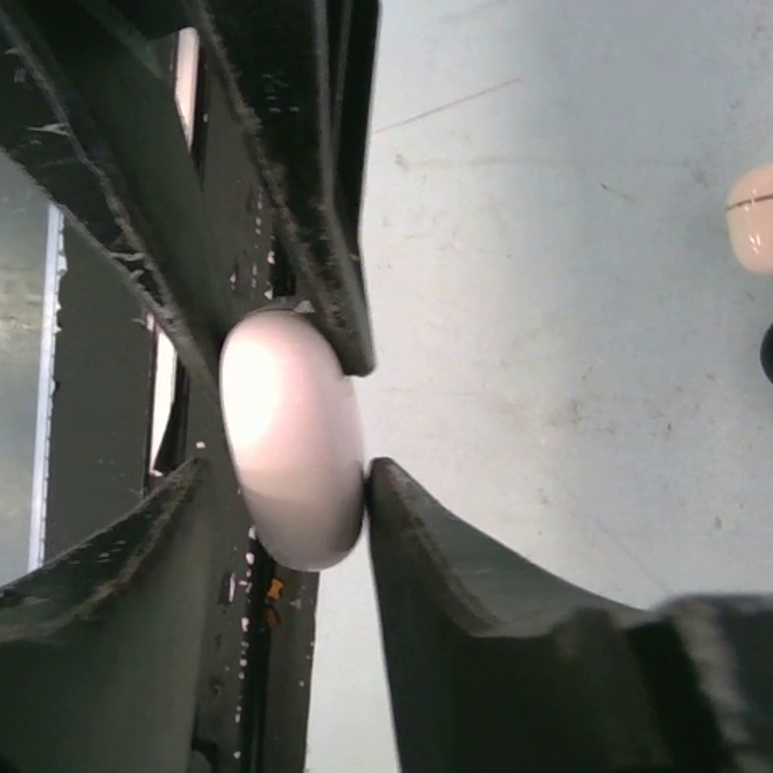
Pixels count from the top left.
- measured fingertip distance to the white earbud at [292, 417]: 0.03 m
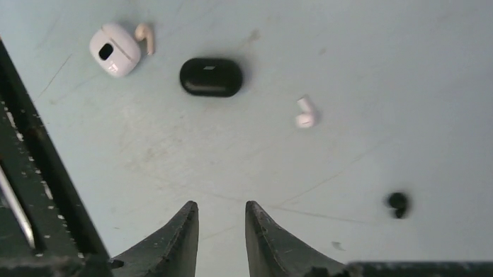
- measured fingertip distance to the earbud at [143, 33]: 0.26 m
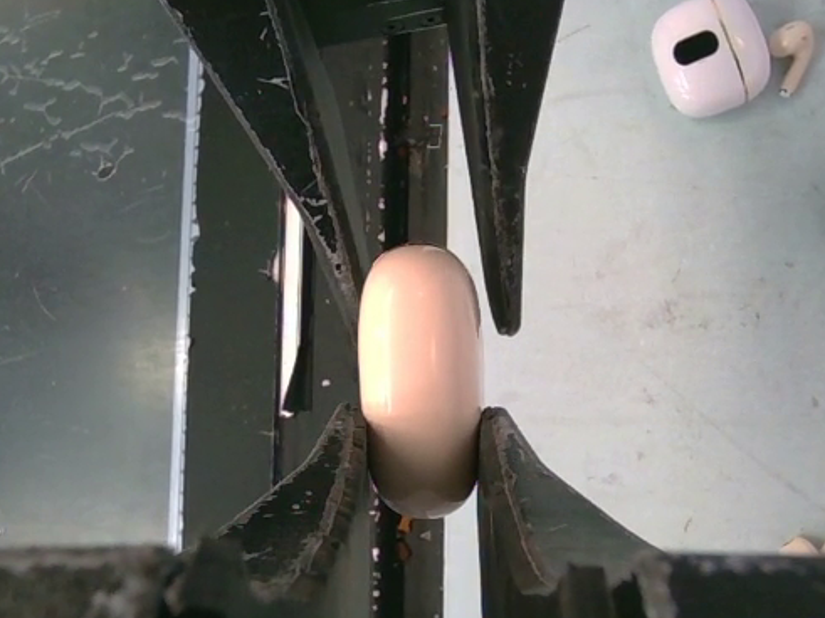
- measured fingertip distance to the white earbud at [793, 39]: 0.27 m
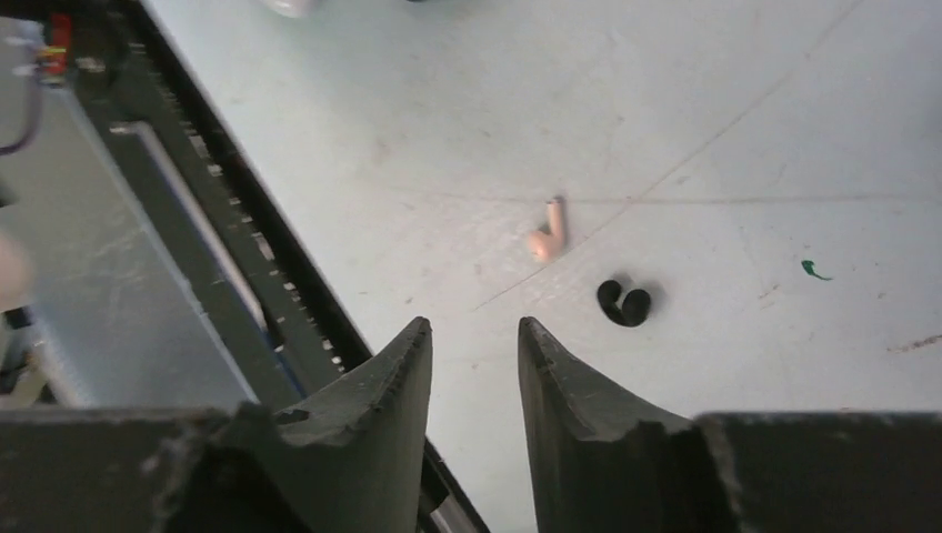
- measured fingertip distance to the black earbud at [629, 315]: 0.11 m
